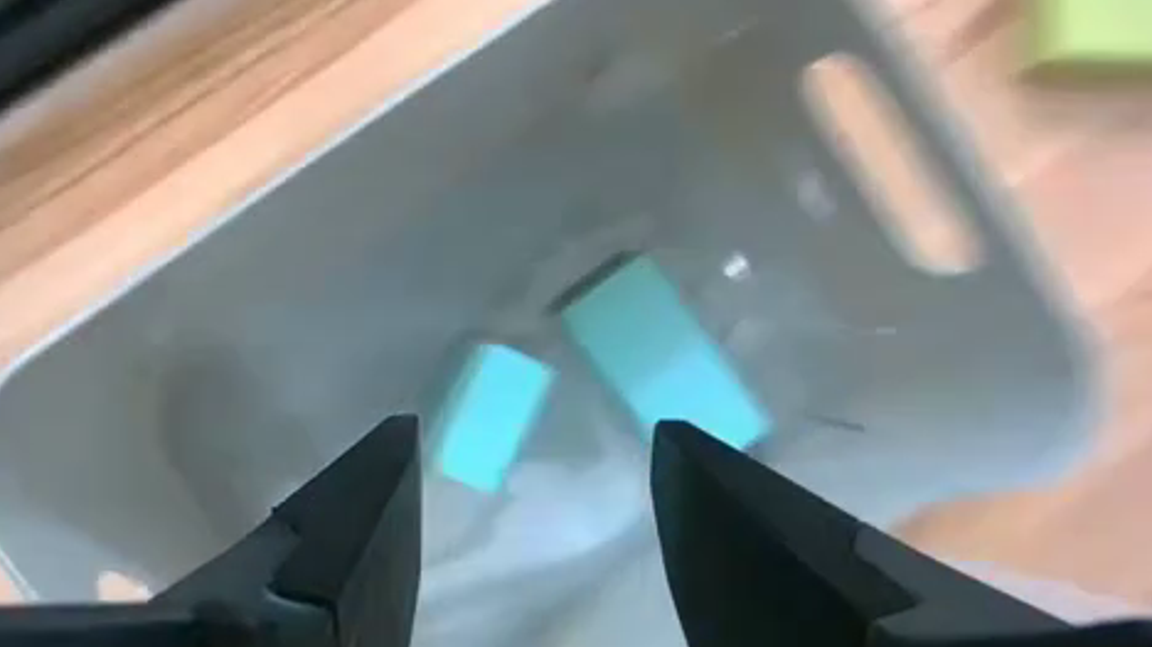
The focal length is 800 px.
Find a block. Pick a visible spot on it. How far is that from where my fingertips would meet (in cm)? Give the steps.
Where the fingertips would meet: pixel (561, 461), depth ≈ 11.0 cm
Block: pixel (660, 362), depth ≈ 21.9 cm
Ahead = object depth - fingertip depth = 21.9 - 11.0 = 10.9 cm
Right of the fingertips ≈ 3.7 cm
Down from the fingertips ≈ -0.8 cm
Total distance = √(ahead² + right² + down²) = √(10.9² + 3.7² + (-0.8)²) = 11.5 cm
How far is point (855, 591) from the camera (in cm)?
6.2
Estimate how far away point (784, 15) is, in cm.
17.5
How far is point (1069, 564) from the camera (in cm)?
25.3
